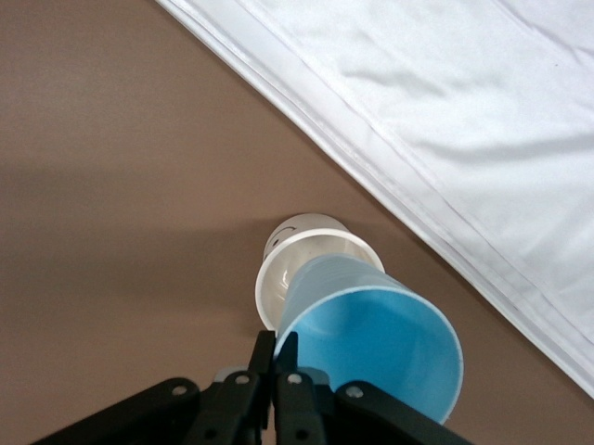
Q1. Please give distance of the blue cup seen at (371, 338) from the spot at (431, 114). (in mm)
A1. 196 mm

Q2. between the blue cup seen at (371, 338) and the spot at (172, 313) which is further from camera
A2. The spot at (172, 313)

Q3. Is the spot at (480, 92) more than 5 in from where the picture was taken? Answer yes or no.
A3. Yes

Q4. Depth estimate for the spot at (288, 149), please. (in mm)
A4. 297 mm

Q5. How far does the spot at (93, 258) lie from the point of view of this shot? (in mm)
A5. 303 mm

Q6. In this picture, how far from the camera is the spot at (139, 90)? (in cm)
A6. 28.1 cm

